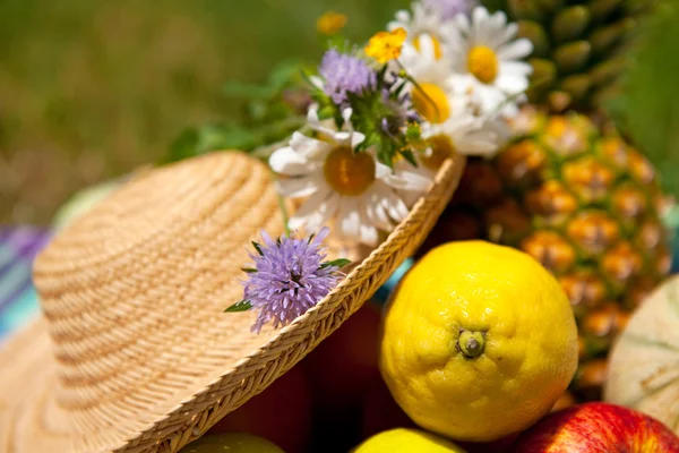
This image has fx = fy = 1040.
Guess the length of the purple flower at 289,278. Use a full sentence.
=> In the real world, the longest dimension of the purple flower at 289,278 is about 2 inches.
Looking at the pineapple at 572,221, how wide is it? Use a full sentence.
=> The span of the pineapple at 572,221 from edge to edge is 4 inches.
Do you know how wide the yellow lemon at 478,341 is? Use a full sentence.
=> The breadth of the yellow lemon at 478,341 is about 3 inches.
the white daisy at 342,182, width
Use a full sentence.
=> From the image, the width of the white daisy at 342,182 is estimated at 2 inches.
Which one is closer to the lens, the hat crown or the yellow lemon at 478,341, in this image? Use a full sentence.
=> Comparing the hat crown and the yellow lemon at 478,341, the smaller distance from the camera belongs to the yellow lemon.
